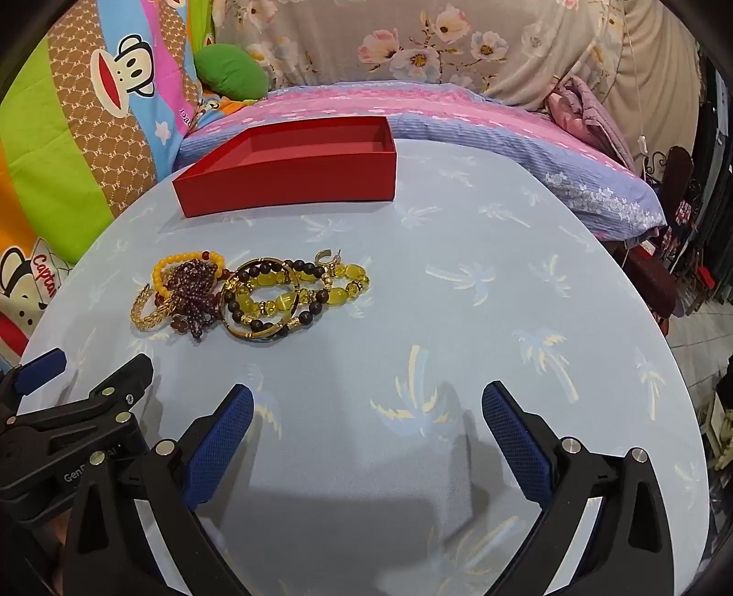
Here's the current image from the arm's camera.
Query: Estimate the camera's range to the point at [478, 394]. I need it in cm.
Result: 13.3 centimeters.
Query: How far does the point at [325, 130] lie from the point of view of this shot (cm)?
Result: About 40.3 centimeters from the camera.
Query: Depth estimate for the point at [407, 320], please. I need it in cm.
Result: Close to 16.6 centimeters.
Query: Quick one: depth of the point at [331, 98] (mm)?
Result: Close to 671 millimeters.
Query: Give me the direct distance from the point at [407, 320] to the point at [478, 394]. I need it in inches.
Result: Just about 2.4 inches.
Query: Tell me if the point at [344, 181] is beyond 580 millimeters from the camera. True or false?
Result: False.
